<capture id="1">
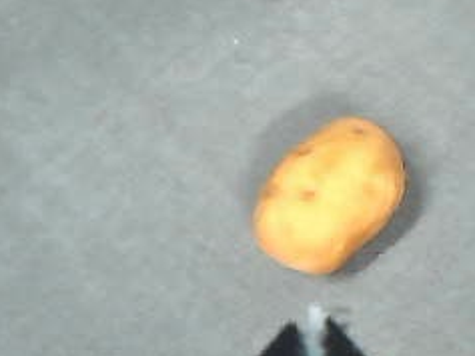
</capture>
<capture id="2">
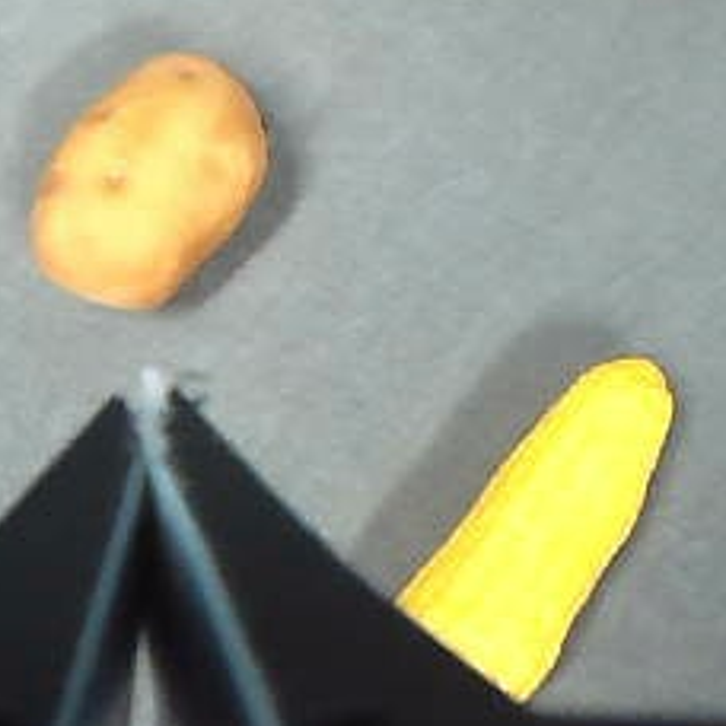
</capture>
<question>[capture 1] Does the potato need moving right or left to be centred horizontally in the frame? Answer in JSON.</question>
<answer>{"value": "left"}</answer>
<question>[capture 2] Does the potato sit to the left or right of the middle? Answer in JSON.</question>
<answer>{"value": "left"}</answer>
